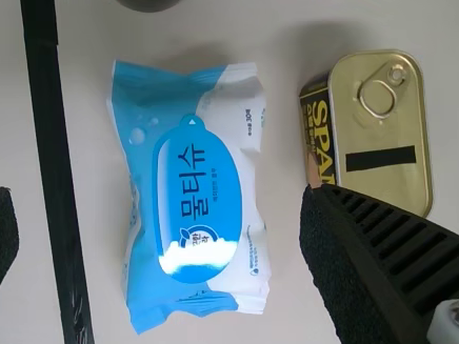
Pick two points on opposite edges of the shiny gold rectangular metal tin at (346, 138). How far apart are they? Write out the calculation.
Physical size ≈ 6.9 cm
Edge pixels: (304, 142), (425, 131)
Apparent size = √((425 - 304)² + (142 - 131)²) = 121 px
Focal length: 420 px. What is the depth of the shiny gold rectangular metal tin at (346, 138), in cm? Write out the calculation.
Distance from the camera = focal length × physical size / apparent size = 420 × 6.9 / 121 = 24.0 cm
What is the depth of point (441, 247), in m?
0.082
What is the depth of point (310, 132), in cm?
25.8
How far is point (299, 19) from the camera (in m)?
0.275
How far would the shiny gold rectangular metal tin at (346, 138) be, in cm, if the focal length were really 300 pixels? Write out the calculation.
Distance from the camera = focal length × physical size / apparent size = 300 × 6.9 / 121 = 17.1 cm
